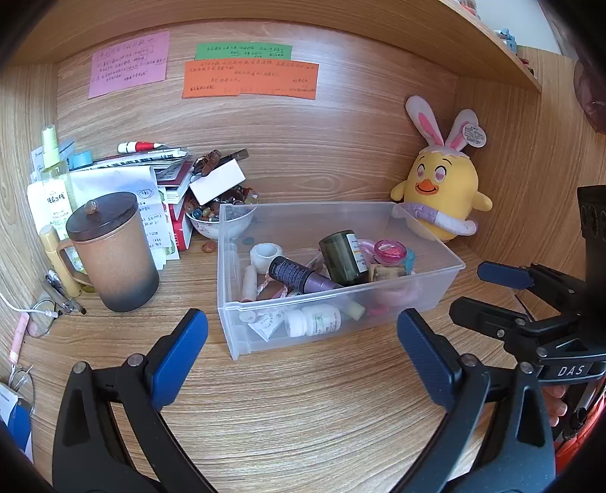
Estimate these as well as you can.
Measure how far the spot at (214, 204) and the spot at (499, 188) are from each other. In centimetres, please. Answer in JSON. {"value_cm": 49.2}
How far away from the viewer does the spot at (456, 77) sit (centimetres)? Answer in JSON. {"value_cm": 32.5}
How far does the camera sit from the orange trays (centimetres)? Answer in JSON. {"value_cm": null}
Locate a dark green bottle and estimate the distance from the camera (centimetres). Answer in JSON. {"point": [343, 258], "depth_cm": 23.3}
